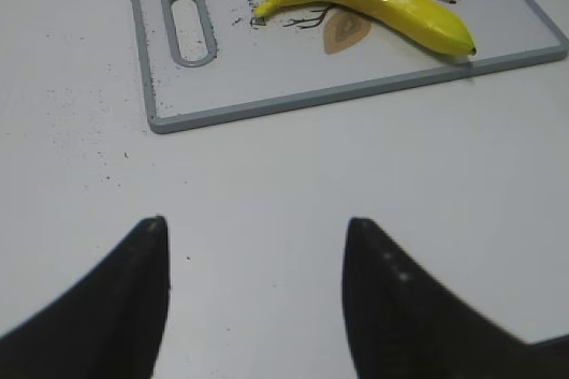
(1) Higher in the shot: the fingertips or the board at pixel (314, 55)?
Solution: the board at pixel (314, 55)
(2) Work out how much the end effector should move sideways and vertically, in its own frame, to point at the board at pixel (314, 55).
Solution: right: 5.2cm / down: 3.1cm
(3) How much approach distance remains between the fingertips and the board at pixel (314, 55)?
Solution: 32.6cm
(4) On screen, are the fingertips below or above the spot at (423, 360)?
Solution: above
